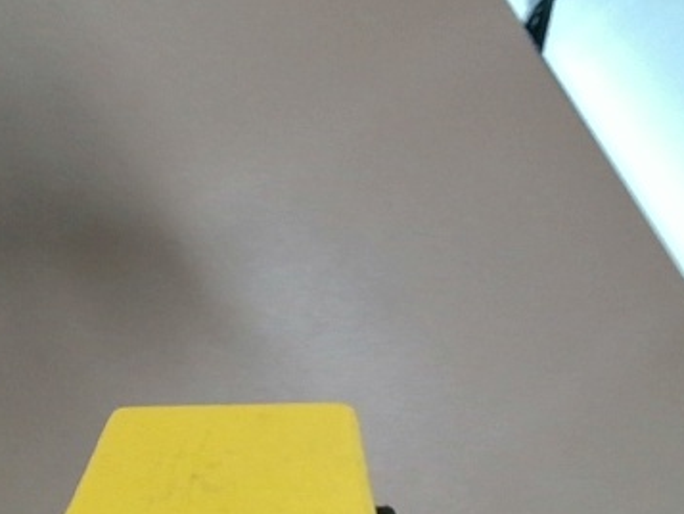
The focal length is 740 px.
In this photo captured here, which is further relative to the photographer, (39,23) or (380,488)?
(380,488)

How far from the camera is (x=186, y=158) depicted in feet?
1.236

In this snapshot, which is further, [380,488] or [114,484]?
[380,488]

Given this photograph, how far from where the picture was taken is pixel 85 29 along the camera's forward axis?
366 millimetres

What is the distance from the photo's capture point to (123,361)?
37.0 cm

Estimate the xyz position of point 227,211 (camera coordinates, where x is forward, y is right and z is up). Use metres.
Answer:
(0.381, -0.060, 0.023)

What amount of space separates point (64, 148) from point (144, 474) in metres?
0.277

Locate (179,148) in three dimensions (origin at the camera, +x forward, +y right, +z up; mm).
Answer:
(376, -84, 55)

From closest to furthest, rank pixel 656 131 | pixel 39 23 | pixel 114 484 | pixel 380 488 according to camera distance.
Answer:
pixel 114 484 < pixel 39 23 < pixel 380 488 < pixel 656 131

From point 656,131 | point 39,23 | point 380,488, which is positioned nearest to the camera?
point 39,23

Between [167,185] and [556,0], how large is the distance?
0.772 feet

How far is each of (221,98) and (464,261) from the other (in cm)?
15.5

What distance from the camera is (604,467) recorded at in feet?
1.390

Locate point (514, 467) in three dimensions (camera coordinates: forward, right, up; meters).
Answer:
(0.413, 0.094, -0.116)

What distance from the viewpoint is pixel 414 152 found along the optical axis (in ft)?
1.318

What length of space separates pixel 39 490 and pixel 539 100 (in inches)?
13.18

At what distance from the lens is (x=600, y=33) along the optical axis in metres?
0.424

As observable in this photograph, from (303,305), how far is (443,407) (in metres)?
0.095

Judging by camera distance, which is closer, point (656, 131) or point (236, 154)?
point (236, 154)

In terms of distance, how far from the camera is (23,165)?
0.360 meters

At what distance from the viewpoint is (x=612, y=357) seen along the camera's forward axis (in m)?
0.425

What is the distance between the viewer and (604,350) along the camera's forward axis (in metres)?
0.424

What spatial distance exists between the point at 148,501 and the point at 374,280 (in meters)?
0.284
